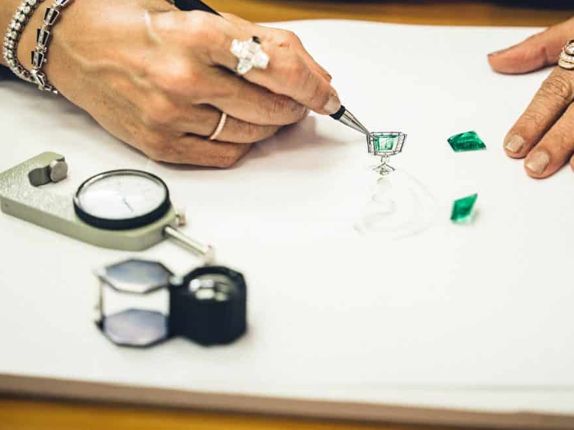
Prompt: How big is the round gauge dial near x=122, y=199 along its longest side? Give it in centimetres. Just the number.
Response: 4.4

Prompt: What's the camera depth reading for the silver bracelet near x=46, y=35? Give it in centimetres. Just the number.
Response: 64.3

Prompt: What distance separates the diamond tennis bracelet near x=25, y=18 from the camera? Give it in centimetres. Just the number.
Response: 65.3

